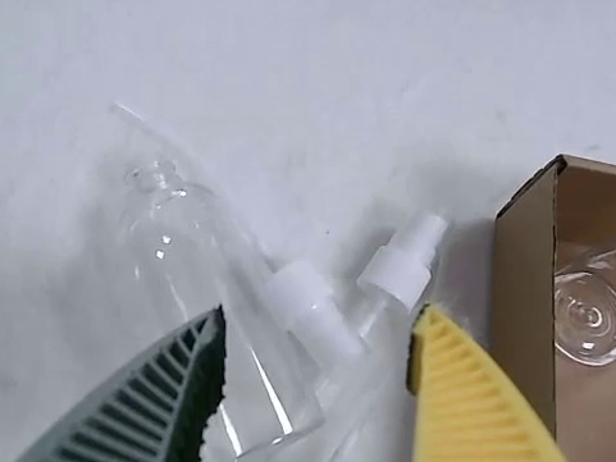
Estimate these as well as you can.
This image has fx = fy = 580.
The distance between the lens and the topless bottle at x=195, y=268 is 224 mm.
The distance between the lens and pixel x=267, y=131 is 256 mm.
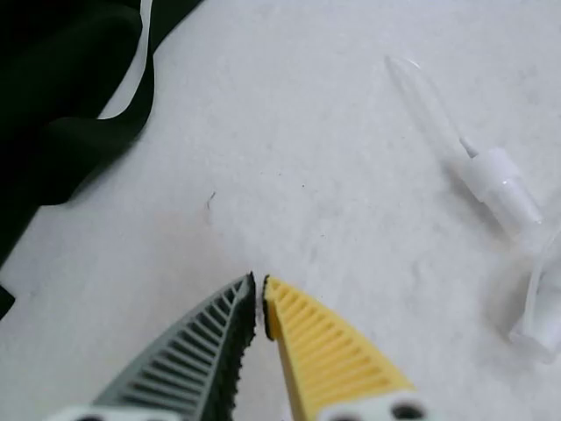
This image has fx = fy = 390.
The distance between the lens and the dark cloth at x=61, y=105 is 284 mm.
The distance between the lens and pixel x=153, y=21 is 333 mm.
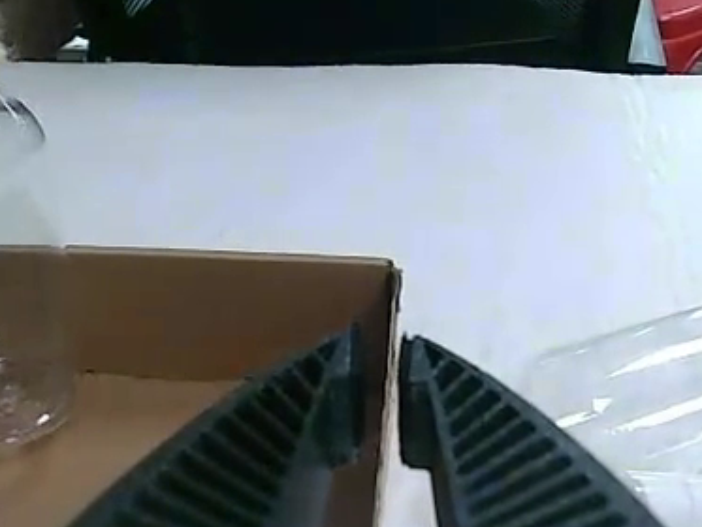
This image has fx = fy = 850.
The distance between the lens and the cardboard box at x=183, y=298 is 260 mm.
The distance between the lens and pixel x=578, y=136 is 393 mm.
